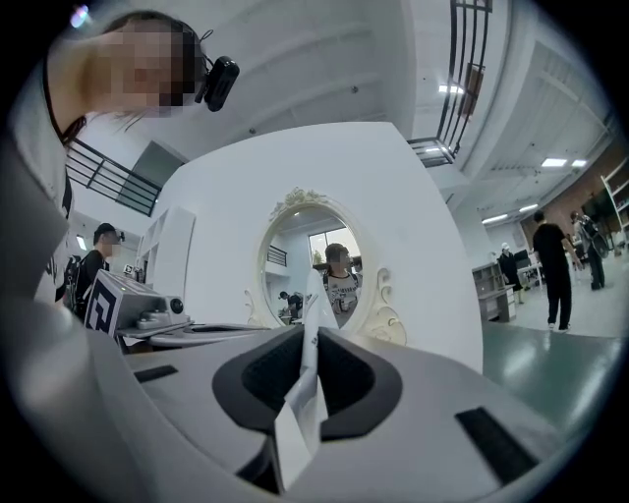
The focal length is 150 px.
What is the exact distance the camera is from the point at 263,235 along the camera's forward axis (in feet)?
2.20

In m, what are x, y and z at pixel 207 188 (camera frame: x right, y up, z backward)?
(-0.969, 0.581, -1.124)

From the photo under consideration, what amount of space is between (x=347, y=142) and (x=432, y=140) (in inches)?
120.18

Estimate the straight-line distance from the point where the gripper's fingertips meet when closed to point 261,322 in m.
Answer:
0.56

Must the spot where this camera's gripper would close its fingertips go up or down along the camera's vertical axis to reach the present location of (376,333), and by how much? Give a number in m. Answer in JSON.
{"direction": "down", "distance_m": 0.205}

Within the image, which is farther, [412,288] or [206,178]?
[206,178]

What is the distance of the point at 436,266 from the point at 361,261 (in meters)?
0.28

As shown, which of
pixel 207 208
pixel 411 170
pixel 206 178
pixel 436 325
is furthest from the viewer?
pixel 206 178

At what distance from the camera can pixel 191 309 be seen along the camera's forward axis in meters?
0.81

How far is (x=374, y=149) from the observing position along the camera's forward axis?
64.3 cm

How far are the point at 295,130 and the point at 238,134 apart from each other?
391.1cm

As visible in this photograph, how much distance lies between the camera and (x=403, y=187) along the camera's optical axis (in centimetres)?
54.9

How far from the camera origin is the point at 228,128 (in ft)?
9.83

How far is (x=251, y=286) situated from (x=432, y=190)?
0.90 meters

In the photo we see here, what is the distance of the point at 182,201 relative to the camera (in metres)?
1.30

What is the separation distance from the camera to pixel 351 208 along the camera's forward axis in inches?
23.46

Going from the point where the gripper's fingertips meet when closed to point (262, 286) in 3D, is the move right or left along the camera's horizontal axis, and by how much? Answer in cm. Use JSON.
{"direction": "left", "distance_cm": 22.4}

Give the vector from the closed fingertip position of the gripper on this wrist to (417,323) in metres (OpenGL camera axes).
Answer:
(0.351, -0.188, -0.302)

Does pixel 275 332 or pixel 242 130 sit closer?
pixel 275 332

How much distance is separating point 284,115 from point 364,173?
415.0 centimetres

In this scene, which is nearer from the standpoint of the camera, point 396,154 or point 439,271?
point 439,271

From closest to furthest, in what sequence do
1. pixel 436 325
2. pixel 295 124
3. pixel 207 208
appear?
pixel 436 325 < pixel 207 208 < pixel 295 124

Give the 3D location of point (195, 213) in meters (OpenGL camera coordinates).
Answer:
(-1.056, 0.338, -1.089)

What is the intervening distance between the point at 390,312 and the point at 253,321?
0.55 m

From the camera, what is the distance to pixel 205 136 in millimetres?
2825

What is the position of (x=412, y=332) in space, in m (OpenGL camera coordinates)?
(0.328, -0.270, -0.406)

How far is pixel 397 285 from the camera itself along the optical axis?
467 millimetres
